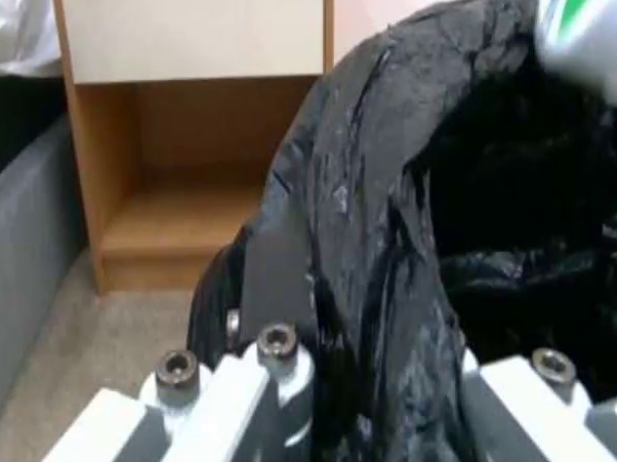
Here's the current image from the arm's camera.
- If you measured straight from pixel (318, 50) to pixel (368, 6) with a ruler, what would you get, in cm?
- 35.4 cm
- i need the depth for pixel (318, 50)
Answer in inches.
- 28.2 in
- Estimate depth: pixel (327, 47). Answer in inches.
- 28.2 in
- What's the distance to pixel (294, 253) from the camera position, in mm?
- 121 mm
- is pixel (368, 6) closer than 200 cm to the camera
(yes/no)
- Yes
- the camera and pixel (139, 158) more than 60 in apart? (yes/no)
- No
